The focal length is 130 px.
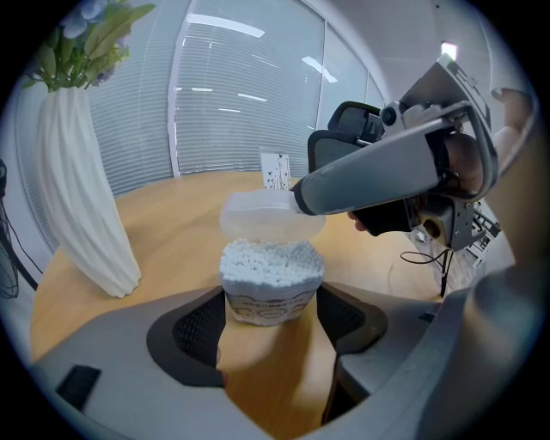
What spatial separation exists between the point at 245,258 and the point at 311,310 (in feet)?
0.329

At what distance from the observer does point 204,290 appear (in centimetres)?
6.8

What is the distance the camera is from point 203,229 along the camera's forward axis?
0.224 meters

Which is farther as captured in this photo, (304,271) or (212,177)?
(212,177)

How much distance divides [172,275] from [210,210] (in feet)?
0.599

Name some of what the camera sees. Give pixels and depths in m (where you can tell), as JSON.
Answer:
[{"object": "vase", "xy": [82, 198]}, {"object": "lid", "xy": [268, 214], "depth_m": 0.083}, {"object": "container", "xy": [271, 279], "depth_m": 0.069}]

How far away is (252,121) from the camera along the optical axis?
706 mm

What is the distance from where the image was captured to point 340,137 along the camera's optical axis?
20.15 inches

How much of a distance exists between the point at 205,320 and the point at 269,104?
105.9 centimetres

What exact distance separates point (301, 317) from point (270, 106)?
1.063 meters

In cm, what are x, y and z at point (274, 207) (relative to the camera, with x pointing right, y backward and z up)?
(-0.1, -8.3, 0.8)

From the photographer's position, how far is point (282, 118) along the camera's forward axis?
80.7cm

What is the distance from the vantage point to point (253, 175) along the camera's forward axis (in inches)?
26.43

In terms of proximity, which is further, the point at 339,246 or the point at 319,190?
the point at 339,246

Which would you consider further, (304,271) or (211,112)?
(211,112)

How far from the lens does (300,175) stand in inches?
47.20

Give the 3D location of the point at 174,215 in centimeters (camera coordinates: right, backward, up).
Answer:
(-22.9, -25.3, 1.2)

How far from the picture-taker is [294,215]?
3.45 inches
